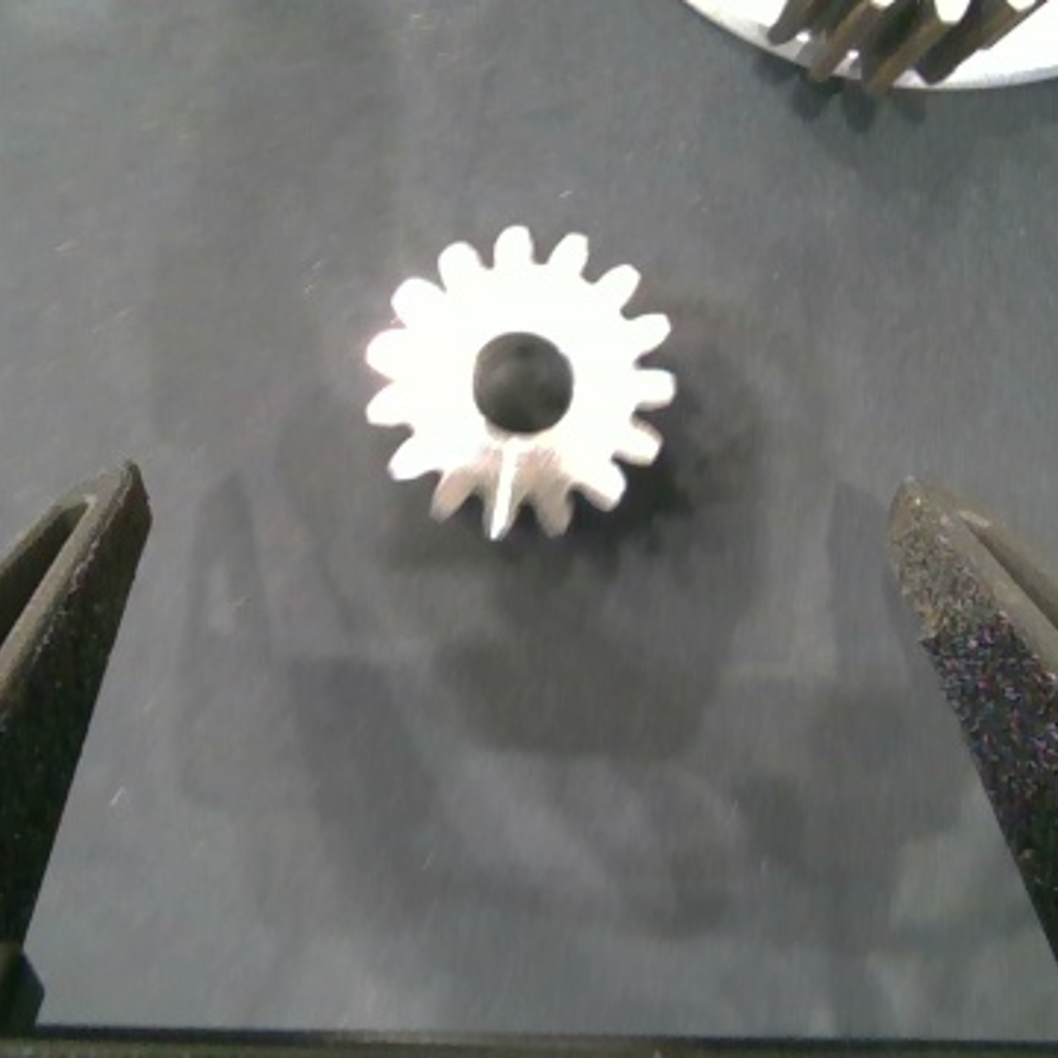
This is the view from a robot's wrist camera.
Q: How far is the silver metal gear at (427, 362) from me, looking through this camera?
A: Approximately 136 millimetres.
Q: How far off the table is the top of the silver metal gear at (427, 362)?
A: Approximately 26 millimetres.
